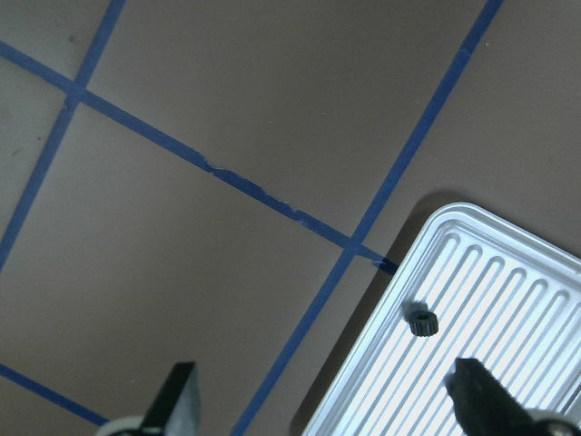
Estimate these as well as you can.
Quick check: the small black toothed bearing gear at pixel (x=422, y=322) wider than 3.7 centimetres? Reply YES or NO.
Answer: NO
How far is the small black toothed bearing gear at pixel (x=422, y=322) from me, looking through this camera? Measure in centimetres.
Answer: 31.8 centimetres
